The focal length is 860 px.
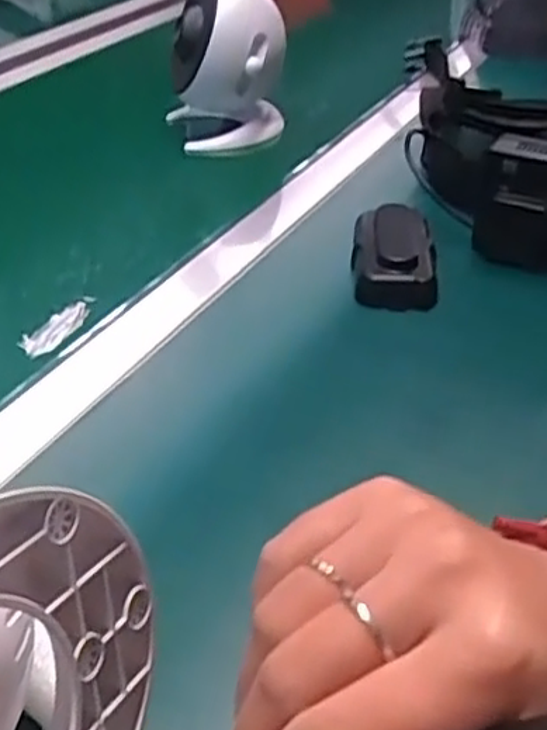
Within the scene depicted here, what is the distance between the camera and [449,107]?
0.696 m

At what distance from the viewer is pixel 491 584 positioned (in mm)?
196

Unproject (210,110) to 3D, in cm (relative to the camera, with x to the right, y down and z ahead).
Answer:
(-5.8, -23.3, 79.0)

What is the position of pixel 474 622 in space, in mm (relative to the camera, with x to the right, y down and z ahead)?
(43, 56, 189)

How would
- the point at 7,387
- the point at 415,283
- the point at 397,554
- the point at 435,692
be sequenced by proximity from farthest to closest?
the point at 415,283 > the point at 7,387 > the point at 397,554 > the point at 435,692

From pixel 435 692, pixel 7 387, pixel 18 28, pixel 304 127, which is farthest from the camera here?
pixel 18 28

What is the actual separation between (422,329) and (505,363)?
0.055 m

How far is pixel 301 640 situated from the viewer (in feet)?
0.663

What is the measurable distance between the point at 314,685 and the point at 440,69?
86.4 cm

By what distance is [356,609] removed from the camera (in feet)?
0.655

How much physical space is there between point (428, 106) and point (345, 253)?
0.531 feet

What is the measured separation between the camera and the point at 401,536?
0.212m

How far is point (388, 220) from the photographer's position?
1.889 ft

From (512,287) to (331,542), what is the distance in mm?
368

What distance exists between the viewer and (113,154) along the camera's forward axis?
0.777 metres

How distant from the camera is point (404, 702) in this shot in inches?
7.31

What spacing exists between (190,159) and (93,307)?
0.911 feet

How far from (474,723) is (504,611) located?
24 millimetres

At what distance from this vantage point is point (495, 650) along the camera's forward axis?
185 millimetres

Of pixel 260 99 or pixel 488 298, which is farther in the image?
pixel 260 99

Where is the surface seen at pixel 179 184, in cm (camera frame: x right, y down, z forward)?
(-8.5, -16.2, 77.5)

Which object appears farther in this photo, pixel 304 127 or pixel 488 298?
pixel 304 127

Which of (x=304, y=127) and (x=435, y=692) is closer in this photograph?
(x=435, y=692)
